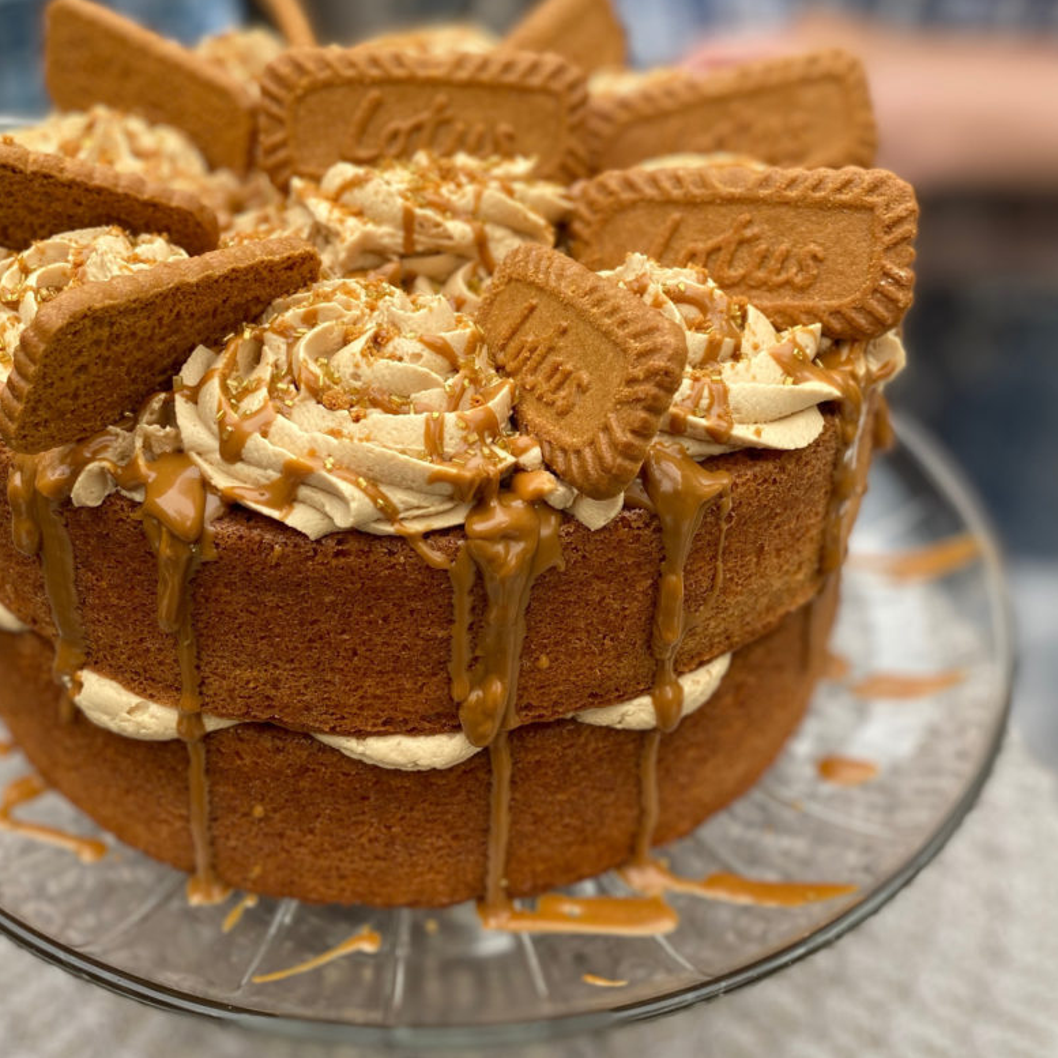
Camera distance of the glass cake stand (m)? 0.443
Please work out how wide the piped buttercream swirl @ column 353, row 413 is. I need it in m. 0.066
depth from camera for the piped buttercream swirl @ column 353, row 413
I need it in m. 0.403
